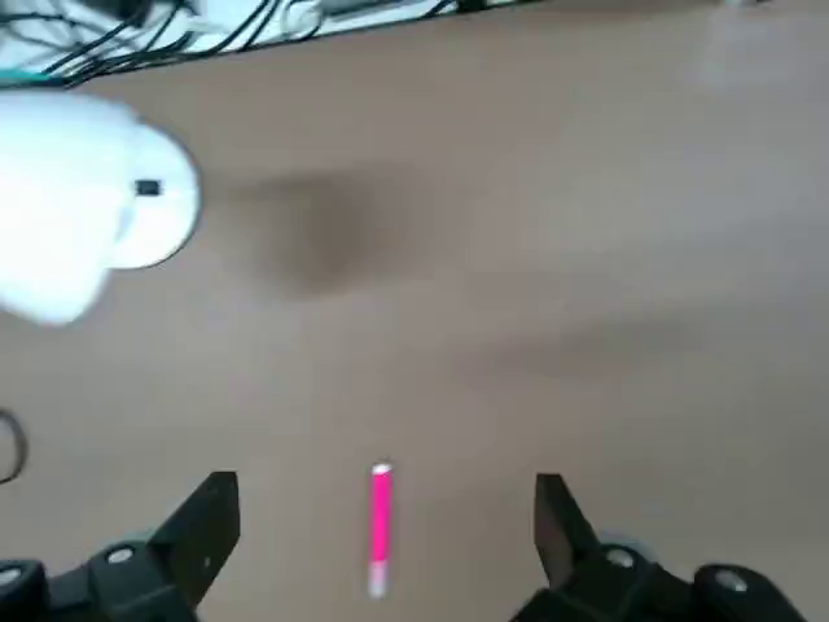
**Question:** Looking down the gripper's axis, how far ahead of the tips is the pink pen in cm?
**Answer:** 32.0 centimeters

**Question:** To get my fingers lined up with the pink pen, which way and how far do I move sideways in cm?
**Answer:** Left 3.4 centimeters

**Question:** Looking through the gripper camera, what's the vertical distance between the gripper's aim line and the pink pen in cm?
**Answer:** Down 19.8 centimeters

